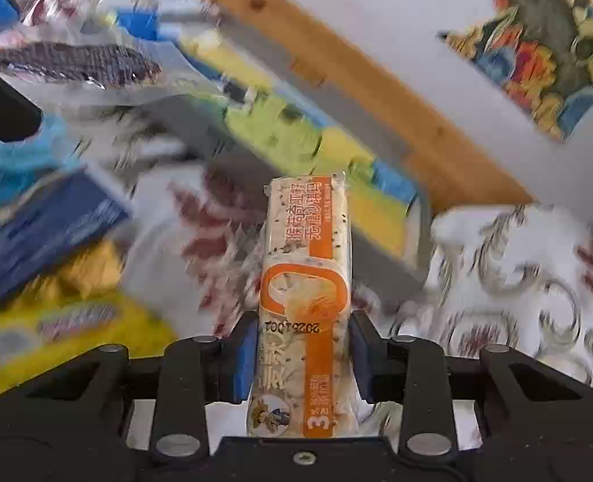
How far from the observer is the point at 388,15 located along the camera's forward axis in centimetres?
51.7

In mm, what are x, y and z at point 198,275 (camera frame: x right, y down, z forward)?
(-59, 21, 256)

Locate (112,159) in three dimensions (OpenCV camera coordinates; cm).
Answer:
(-12.3, -5.3, 26.4)

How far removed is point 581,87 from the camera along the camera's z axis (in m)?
0.485

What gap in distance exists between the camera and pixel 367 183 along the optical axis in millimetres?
482

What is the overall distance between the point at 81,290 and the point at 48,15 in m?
0.261

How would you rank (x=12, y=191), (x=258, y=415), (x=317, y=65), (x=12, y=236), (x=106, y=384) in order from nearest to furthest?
1. (x=106, y=384)
2. (x=258, y=415)
3. (x=12, y=236)
4. (x=12, y=191)
5. (x=317, y=65)

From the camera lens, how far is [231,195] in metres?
0.307

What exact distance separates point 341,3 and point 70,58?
0.497m

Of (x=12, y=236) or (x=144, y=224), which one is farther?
(x=144, y=224)

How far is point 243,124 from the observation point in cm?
39.9

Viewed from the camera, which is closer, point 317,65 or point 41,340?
point 41,340

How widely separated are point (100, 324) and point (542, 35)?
61.7 cm

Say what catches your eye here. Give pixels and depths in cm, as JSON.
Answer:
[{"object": "yellow packet", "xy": [58, 328], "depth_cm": 16.6}, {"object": "floral cushion", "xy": [529, 282], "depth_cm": 33.1}, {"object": "orange-and-white snack bar", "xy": [305, 276], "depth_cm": 14.9}, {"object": "blue packet", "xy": [26, 241], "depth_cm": 18.3}, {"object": "grey box", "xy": [299, 128], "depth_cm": 47.3}]

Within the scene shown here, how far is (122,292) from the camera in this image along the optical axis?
0.213 m

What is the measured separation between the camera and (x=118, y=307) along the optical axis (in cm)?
20.1

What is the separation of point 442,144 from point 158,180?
357 millimetres

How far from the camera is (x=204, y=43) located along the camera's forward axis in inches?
18.87
